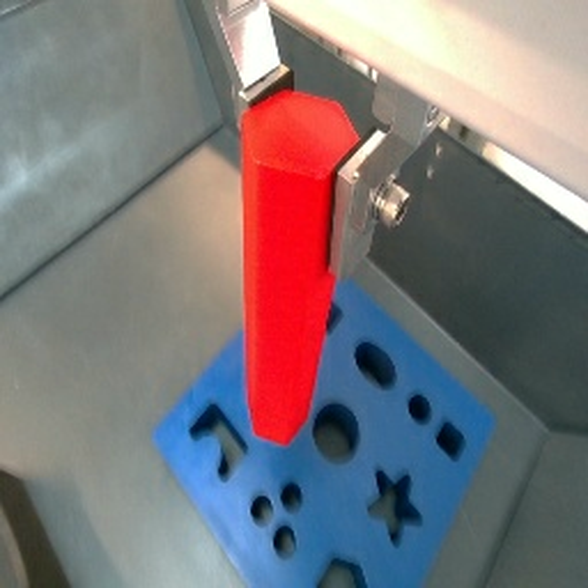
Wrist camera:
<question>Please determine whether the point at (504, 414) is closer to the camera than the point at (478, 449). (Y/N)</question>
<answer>N</answer>
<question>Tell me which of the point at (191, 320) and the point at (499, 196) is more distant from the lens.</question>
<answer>The point at (191, 320)</answer>
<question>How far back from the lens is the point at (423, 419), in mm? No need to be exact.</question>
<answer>342 millimeters</answer>
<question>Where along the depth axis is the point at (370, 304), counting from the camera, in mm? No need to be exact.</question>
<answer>377 millimeters</answer>
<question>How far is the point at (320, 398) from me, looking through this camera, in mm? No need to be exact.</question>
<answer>335 millimeters</answer>
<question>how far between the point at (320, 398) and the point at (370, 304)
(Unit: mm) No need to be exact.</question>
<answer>96 millimeters</answer>
